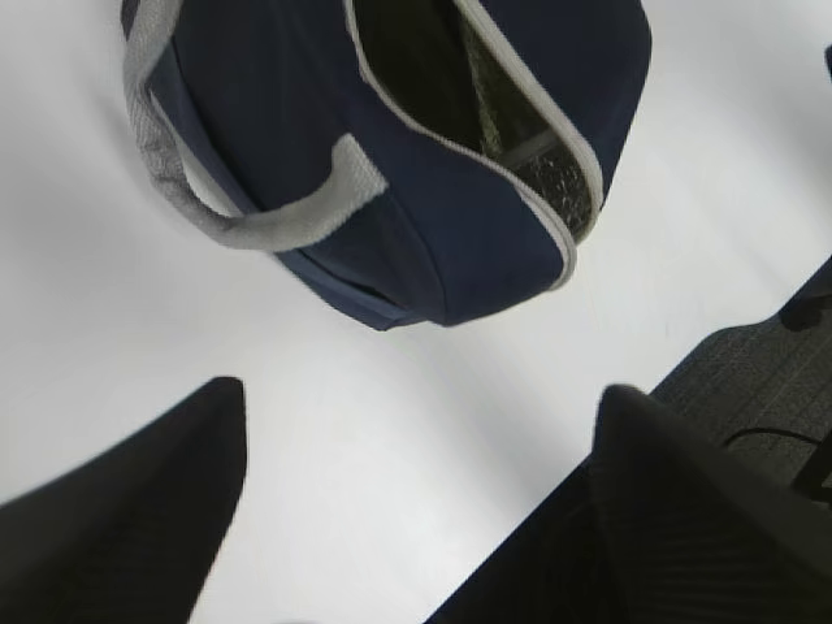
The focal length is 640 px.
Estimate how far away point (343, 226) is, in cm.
23.0
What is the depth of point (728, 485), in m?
0.083
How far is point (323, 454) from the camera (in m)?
0.365
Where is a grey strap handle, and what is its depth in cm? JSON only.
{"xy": [304, 221], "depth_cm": 23.0}
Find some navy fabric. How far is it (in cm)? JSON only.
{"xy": [585, 48], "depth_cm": 24.9}
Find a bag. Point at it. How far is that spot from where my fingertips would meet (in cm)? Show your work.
Where the fingertips would meet: at (428, 458), depth ≈ 12.0 cm
Bag: at (420, 150), depth ≈ 19.7 cm
Forward = object depth - fingertip depth = 19.7 - 12.0 = 7.7 cm
Right of the fingertips ≈ -0.1 cm
Down from the fingertips ≈ -7.5 cm
Straight-line distance = √(forward² + right² + down²) = √(7.7² + (-0.1)² + (-7.5)²) = 10.7 cm
